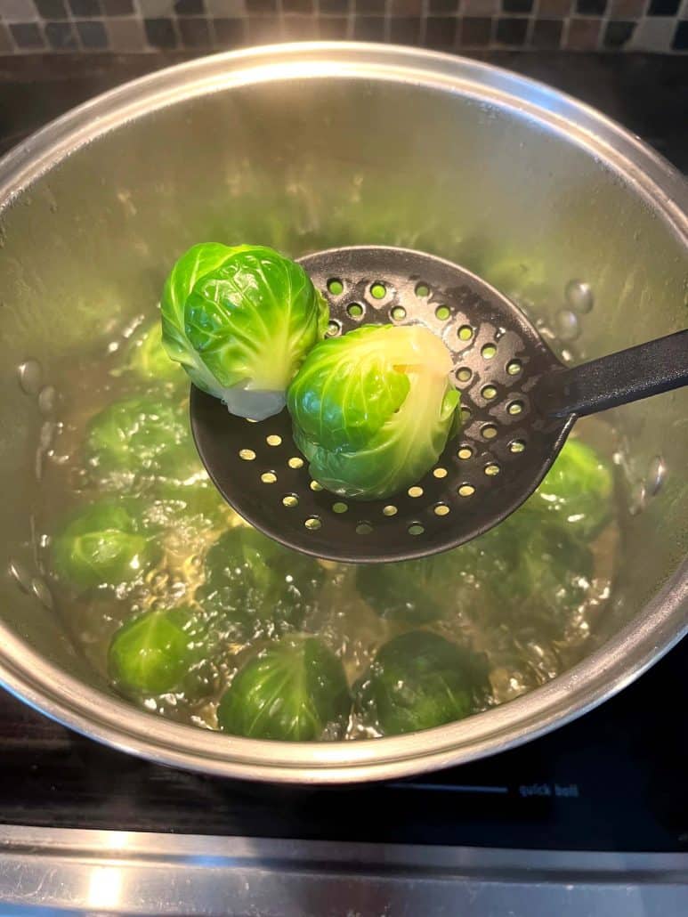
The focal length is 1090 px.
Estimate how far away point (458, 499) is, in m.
0.249
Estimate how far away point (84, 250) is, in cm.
28.7
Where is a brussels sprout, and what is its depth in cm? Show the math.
Position in the image: (240, 324)
Opposite edges: (204, 243), (279, 409)
Apparent span = sqrt((279 - 204)^2 + (409 - 243)^2) = 182 px
Physical span: about 4.2 cm
Depth = focal length * physical span / apparent span = 1090 * 4.2 / 182 = 25.2 cm
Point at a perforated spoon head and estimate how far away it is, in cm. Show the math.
Position in the image: (464, 464)
Opposite edges: (251, 522), (535, 329)
Apparent span = sqrt((535 - 251)^2 + (522 - 329)^2) = 343 px
Physical span: about 8.1 cm
Depth = focal length * physical span / apparent span = 1090 * 8.1 / 343 = 25.7 cm
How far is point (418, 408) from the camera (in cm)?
23.9
